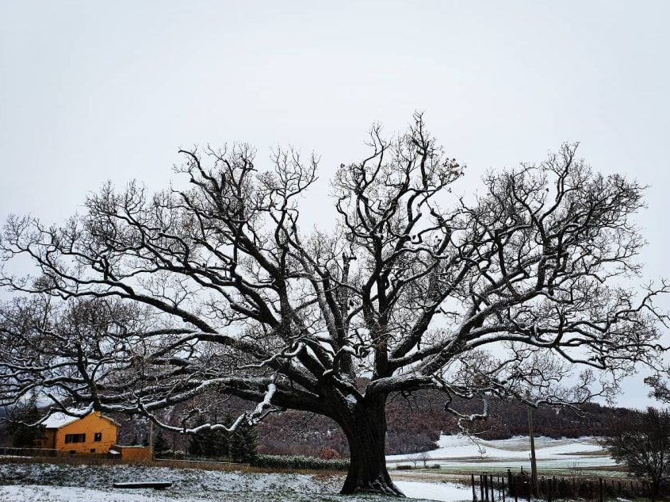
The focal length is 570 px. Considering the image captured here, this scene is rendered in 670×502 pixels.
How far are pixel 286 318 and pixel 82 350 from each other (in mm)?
6574

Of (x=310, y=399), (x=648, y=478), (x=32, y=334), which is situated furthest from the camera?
(x=648, y=478)

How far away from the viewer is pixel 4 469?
1829cm

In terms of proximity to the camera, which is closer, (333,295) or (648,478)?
(333,295)

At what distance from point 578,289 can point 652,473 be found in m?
17.4

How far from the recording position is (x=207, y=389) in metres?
17.8

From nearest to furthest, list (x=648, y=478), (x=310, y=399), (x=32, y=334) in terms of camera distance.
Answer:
(x=32, y=334) < (x=310, y=399) < (x=648, y=478)

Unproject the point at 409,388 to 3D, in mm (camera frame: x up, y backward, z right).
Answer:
(-4830, -19905, 2604)

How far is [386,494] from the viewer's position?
61.9 feet

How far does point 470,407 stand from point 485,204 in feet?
90.5

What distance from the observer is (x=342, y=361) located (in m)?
21.3

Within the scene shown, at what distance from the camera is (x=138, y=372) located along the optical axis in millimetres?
17008

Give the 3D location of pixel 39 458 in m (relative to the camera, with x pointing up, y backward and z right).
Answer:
(-7.97, -21.71, -11.33)

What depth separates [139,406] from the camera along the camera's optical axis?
16.0m

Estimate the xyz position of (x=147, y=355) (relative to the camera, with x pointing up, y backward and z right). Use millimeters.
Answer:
(-3205, -17375, -5715)

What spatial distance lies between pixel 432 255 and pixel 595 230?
551cm

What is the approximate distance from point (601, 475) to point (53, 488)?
40387 millimetres

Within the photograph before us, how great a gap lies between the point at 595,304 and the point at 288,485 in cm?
1534

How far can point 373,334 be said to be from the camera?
18.5m

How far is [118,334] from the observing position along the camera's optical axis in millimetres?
17911

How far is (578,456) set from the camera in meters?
74.3

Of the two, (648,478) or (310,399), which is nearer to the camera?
(310,399)

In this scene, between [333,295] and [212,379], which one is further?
[333,295]
